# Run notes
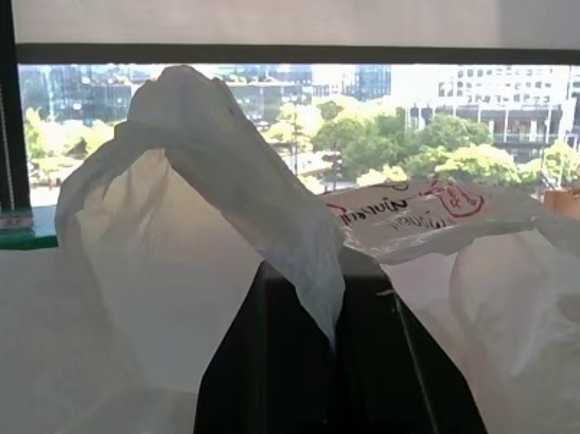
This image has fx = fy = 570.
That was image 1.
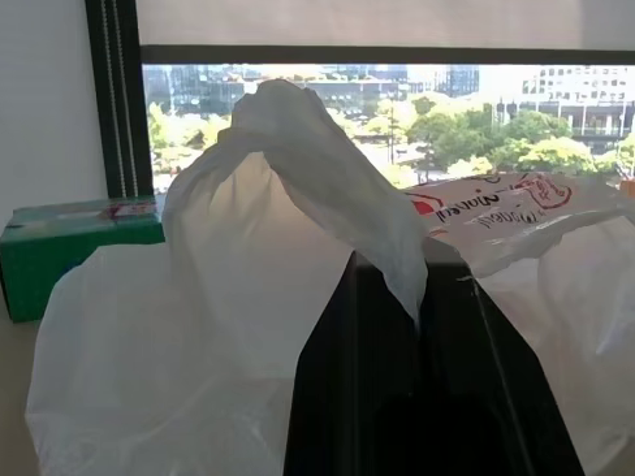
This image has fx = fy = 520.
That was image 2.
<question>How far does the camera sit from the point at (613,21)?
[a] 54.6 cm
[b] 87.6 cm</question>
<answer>b</answer>
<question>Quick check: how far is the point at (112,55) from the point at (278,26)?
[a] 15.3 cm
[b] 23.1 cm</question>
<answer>b</answer>
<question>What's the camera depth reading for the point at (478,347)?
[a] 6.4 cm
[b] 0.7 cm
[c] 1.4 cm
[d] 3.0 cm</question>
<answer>a</answer>
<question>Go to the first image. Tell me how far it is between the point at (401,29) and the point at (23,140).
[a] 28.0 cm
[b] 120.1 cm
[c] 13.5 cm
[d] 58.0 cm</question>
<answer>d</answer>
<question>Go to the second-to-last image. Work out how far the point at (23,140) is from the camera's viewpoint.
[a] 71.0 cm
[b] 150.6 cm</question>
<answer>a</answer>
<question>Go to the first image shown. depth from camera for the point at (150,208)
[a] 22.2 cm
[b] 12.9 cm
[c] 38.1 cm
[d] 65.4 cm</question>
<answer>b</answer>
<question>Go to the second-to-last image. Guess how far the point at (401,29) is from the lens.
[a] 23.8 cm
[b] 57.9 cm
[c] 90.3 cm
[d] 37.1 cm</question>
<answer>c</answer>
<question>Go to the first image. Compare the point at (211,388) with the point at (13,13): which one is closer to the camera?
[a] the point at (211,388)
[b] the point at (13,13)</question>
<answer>a</answer>
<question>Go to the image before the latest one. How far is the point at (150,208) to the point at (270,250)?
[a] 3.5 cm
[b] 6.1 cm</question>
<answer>b</answer>
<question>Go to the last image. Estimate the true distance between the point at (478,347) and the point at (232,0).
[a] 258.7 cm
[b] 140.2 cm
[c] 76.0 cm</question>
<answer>c</answer>
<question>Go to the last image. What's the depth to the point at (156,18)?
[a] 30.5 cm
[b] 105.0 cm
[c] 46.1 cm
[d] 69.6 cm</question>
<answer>d</answer>
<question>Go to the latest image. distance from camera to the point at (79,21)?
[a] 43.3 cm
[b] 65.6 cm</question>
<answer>b</answer>
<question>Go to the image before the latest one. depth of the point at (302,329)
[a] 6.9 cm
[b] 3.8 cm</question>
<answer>a</answer>
